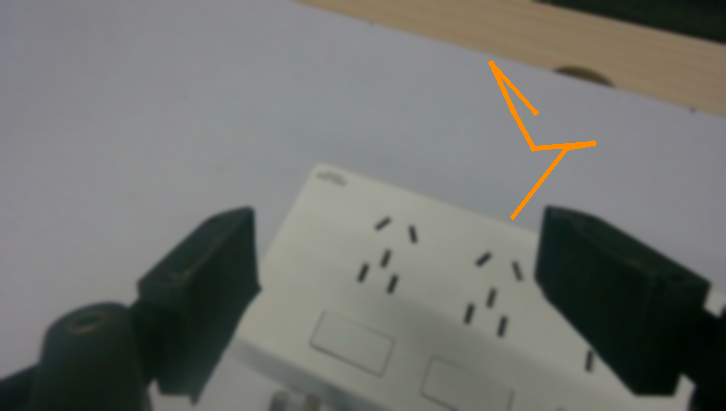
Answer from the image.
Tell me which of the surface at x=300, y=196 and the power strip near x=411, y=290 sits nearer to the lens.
The power strip near x=411, y=290
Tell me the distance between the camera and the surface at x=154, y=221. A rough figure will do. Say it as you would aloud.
Twenty centimetres
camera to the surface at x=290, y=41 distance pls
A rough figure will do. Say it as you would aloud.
Twenty-six centimetres
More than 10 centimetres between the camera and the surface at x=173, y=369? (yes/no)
No
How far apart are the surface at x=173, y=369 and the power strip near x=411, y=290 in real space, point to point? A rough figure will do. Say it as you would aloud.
Ten centimetres
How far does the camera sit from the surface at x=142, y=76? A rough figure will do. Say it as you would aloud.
Twenty-five centimetres
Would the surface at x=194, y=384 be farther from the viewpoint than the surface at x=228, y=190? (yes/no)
No
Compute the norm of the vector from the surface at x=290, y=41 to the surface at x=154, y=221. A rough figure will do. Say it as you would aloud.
Fifteen centimetres
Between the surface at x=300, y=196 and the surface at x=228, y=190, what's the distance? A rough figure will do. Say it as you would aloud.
Six centimetres
